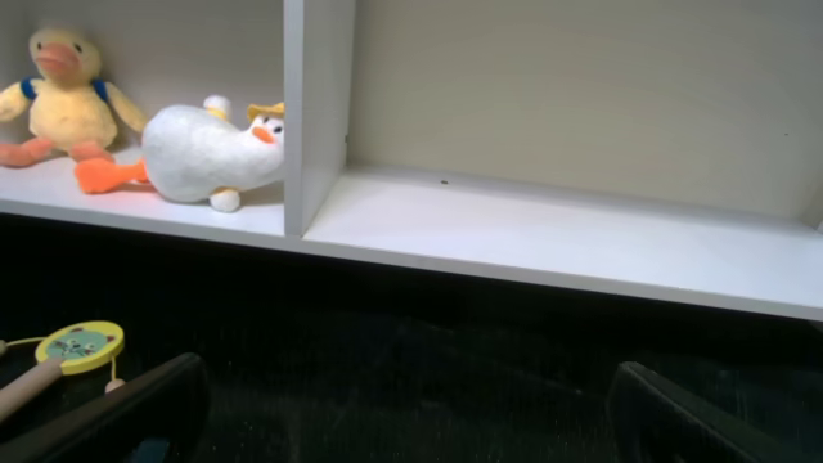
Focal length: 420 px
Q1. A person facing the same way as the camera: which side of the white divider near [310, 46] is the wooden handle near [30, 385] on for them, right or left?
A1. left

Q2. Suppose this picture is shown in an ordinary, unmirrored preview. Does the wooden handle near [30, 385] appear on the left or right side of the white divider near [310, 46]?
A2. left

